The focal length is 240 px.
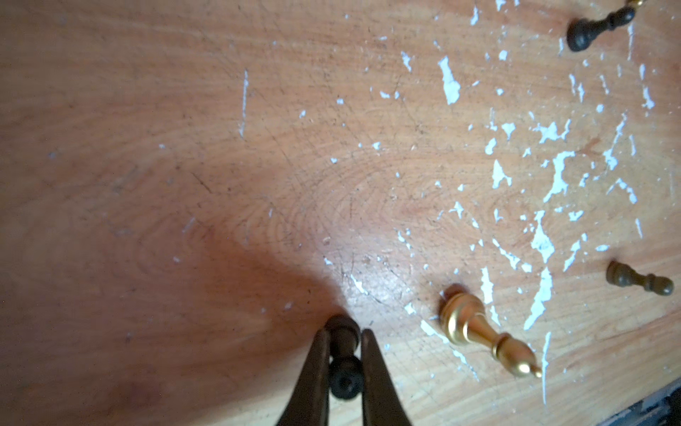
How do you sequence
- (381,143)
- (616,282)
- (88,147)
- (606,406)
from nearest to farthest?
(88,147)
(381,143)
(616,282)
(606,406)

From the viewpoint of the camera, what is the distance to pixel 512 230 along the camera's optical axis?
13.6 centimetres

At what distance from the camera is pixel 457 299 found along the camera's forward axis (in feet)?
0.398

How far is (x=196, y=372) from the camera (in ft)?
0.290

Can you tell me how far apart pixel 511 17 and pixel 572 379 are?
0.227 m

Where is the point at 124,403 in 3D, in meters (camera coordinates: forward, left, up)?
(0.082, 0.076, -0.064)

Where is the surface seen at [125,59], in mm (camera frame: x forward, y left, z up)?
(73, 68, 42)

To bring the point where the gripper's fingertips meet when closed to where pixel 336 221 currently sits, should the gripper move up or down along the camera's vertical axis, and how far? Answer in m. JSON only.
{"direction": "up", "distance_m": 0.044}

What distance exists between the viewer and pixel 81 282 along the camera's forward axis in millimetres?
75

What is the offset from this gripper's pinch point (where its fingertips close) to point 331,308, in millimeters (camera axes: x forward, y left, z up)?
(9, 6, 9)

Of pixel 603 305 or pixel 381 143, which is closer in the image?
pixel 381 143

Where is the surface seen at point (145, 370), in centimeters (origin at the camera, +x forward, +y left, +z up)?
(8.3, 6.9, -5.4)

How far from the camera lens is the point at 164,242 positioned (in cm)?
8.1

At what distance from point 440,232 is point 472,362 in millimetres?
77

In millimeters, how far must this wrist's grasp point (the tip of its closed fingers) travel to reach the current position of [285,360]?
27

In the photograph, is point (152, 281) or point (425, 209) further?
point (425, 209)

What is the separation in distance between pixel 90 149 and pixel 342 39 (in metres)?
0.092

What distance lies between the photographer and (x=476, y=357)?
0.448ft

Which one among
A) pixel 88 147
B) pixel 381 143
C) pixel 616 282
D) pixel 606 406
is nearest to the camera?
pixel 88 147

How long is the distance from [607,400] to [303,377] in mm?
271

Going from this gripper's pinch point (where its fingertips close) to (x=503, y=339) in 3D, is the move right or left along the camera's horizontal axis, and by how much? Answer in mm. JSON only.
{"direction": "right", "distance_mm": 68}

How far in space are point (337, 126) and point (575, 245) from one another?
17.5cm

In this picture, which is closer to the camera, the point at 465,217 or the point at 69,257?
the point at 69,257

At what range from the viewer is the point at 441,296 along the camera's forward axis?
0.124 m

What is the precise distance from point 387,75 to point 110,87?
0.317 ft

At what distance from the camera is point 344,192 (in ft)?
0.331

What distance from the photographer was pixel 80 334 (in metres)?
0.076
